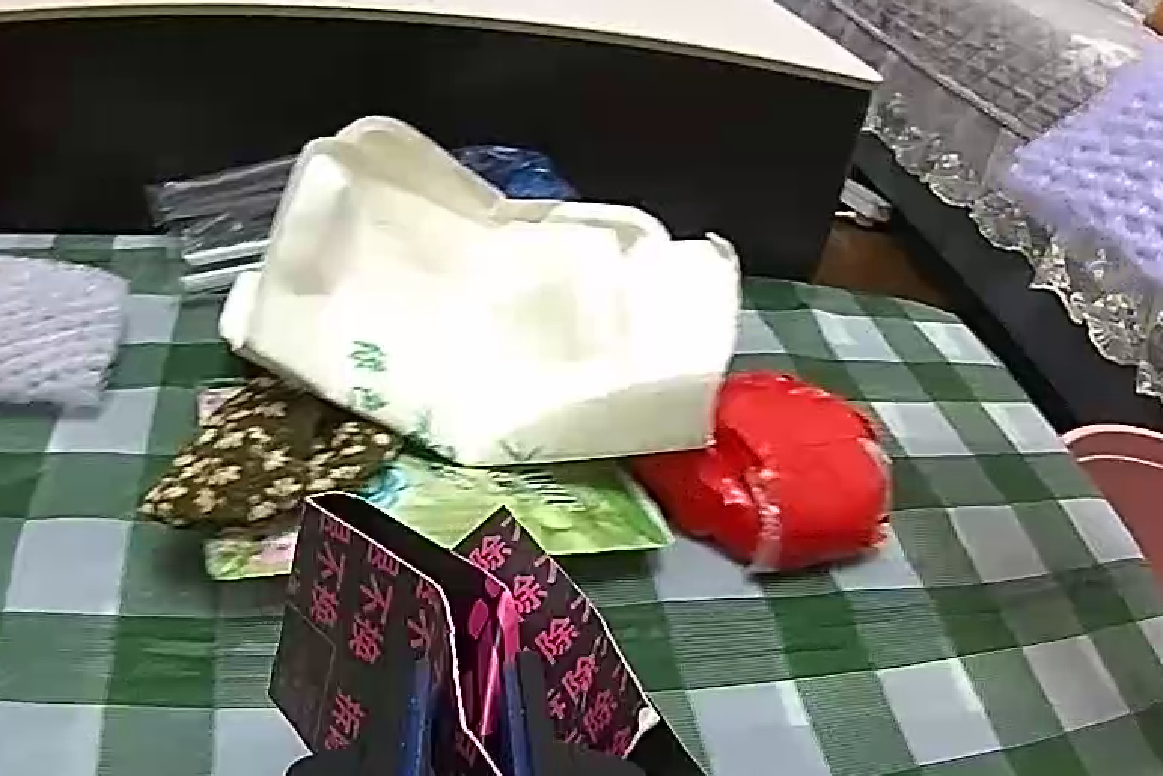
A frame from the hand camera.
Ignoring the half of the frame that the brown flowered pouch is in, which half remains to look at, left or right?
right
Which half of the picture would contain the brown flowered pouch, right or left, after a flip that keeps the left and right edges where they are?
left
